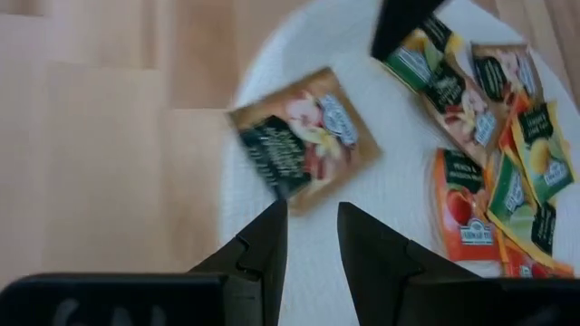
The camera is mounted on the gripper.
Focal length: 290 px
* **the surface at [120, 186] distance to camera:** 0.14 m.
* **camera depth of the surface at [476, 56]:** 0.25 m.
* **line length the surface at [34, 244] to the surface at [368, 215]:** 0.14 m.
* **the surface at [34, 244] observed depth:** 0.12 m.
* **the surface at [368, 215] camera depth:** 0.09 m.
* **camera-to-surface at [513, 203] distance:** 0.22 m.
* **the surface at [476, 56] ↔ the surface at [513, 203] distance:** 0.13 m.
